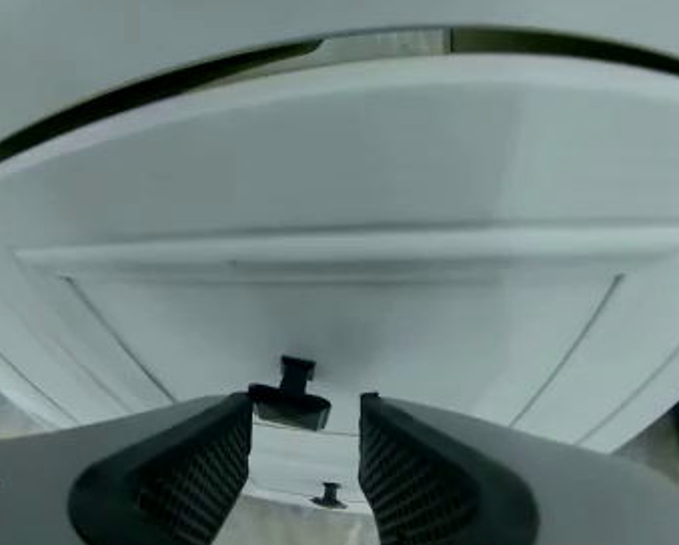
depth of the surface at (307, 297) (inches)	3.9
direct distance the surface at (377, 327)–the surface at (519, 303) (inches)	2.0
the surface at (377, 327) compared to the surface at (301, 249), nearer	surface at (301, 249)
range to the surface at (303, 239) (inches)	3.2
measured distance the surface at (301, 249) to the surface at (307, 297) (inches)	0.9
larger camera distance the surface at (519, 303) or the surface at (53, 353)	surface at (53, 353)
